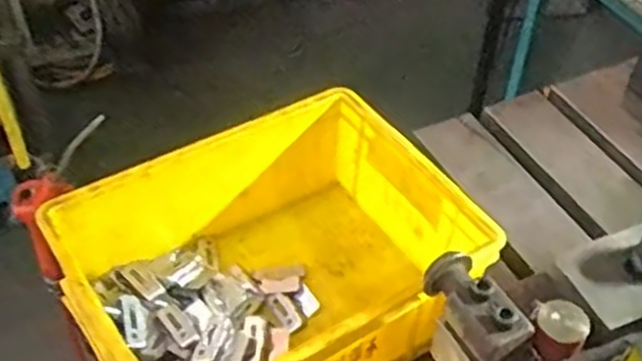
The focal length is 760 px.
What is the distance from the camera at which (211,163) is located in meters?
0.761

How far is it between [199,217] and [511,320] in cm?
35.9

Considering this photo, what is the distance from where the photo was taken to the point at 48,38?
2505 mm

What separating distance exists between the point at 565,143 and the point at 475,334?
0.496 metres

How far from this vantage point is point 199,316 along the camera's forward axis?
2.313 feet

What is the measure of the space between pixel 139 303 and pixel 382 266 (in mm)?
265

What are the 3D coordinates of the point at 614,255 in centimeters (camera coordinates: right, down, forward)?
(24.5, 6.2, 62.2)

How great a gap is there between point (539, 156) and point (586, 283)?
40.5cm

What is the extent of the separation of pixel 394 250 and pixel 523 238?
0.173m

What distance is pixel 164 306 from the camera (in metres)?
0.707

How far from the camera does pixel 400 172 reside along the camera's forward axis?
0.752 metres

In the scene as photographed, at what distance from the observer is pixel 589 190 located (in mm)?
957

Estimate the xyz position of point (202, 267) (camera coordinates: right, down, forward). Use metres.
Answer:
(-0.115, 0.086, 0.751)

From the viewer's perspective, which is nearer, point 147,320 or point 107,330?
point 107,330

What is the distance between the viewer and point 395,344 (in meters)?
0.683

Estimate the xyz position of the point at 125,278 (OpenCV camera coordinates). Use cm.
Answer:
(-18.5, 9.4, 73.0)

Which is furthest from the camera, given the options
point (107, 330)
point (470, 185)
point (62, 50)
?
point (62, 50)

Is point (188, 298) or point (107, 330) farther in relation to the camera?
point (188, 298)

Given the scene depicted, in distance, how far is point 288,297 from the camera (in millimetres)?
759

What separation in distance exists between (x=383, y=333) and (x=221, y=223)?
23.8cm

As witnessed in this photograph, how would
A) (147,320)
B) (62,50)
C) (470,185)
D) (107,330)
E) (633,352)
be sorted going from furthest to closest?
(62,50) > (470,185) > (147,320) > (107,330) > (633,352)

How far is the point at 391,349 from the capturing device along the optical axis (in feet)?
2.258

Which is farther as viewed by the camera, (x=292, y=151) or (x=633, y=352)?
(x=292, y=151)
